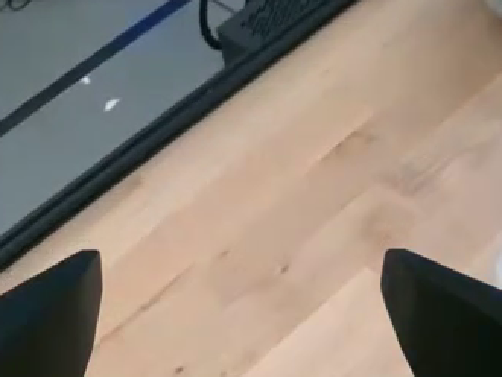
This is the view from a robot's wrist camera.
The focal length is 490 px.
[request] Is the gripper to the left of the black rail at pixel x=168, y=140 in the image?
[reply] No.
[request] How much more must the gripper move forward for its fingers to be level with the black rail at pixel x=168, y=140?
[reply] Moving straight along its axis, the tool tip reaches the level of the black rail at pixel x=168, y=140 after 36.2 cm.
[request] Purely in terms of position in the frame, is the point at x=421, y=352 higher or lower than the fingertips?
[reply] In the frame, the point at x=421, y=352 appears lower than the fingertips.
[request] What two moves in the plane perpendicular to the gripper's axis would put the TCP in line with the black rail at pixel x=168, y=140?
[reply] The in-plane displacement from the gripper axis to the black rail at pixel x=168, y=140 amounts to 4.4 cm to the left and 6.1 cm down.
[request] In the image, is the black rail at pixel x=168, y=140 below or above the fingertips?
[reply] The black rail at pixel x=168, y=140 appears above the fingertips in the image.
